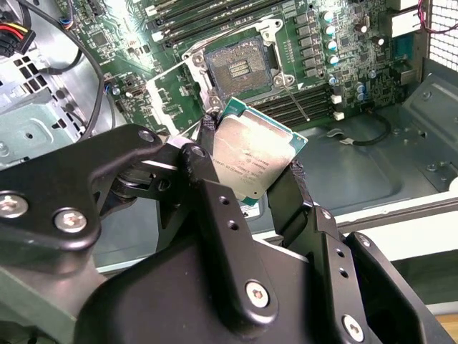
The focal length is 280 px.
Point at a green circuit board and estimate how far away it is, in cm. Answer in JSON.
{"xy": [245, 49], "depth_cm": 27.8}
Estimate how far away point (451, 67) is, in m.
0.219
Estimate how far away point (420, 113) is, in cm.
23.8
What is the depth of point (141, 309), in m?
0.055
